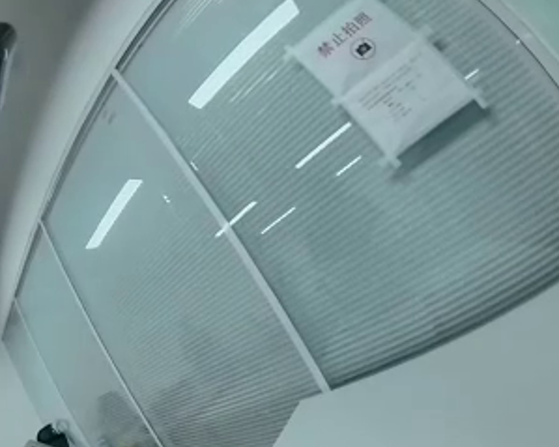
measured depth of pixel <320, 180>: 89.4 cm
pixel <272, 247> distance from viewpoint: 94.4 cm
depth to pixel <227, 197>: 100.0 cm
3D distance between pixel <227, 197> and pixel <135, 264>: 55.9 cm
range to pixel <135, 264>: 116.4 cm
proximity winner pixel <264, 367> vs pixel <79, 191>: pixel <264, 367>
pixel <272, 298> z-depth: 92.8 cm
